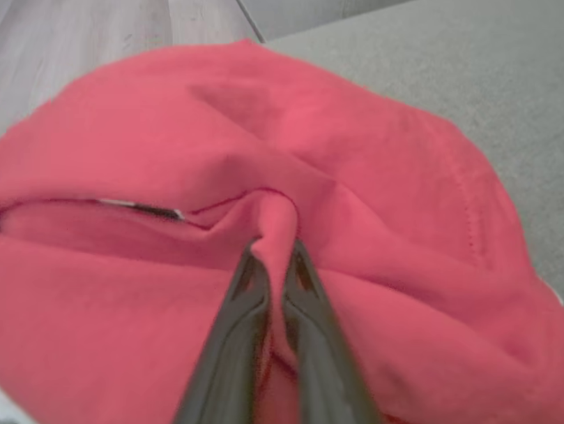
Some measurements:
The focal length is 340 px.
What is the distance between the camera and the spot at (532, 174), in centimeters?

Around 16.3 centimeters

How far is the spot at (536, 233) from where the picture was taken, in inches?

Around 5.8 inches

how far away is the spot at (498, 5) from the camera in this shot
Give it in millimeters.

Around 249 millimeters

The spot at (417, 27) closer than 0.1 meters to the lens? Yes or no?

No

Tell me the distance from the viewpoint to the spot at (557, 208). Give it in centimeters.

Around 15.2 centimeters

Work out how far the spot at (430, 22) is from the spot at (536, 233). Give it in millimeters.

Around 180 millimeters

